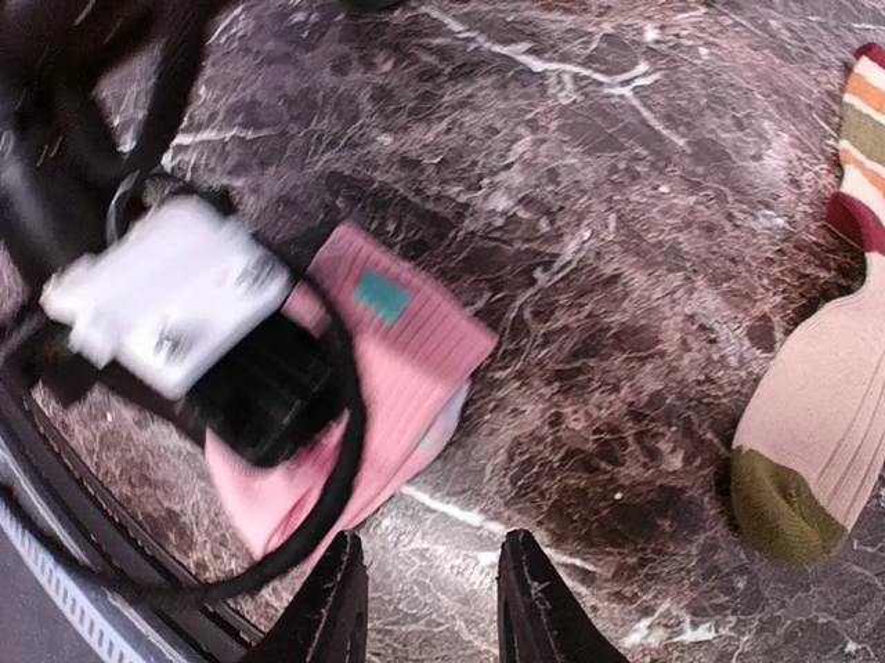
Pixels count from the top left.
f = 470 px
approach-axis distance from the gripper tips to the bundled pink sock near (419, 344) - 9 centimetres
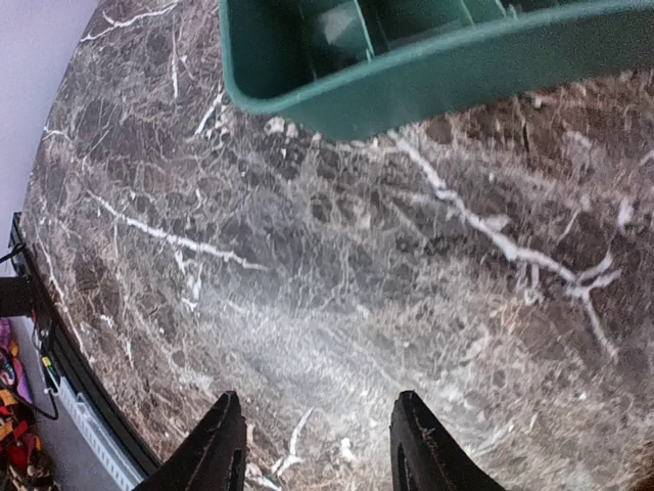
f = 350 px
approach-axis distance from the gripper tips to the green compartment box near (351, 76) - 7 centimetres
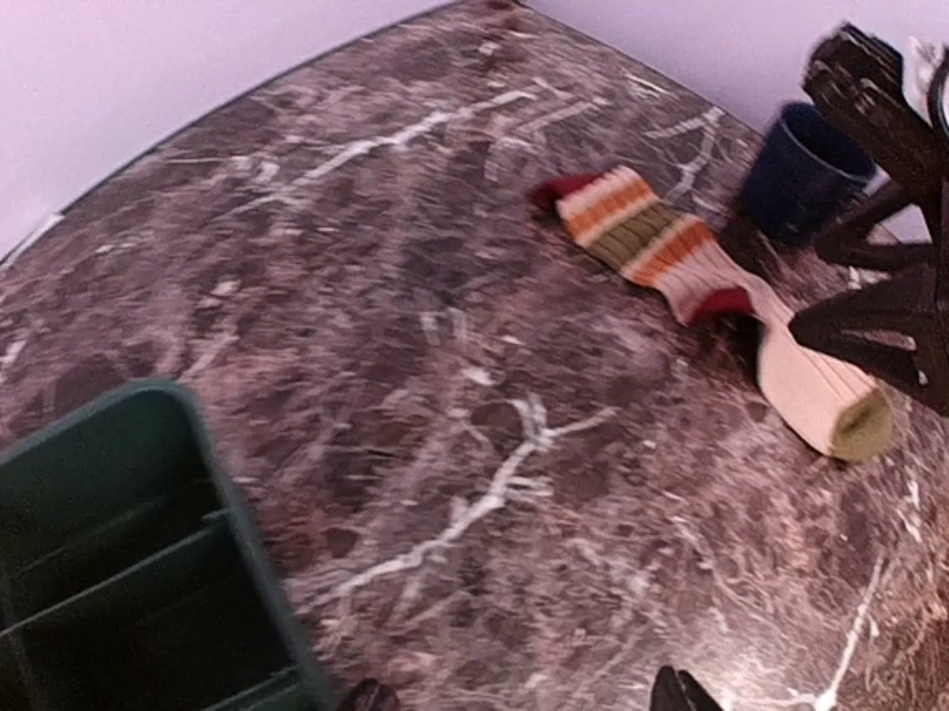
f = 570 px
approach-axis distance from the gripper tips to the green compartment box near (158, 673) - 8 centimetres
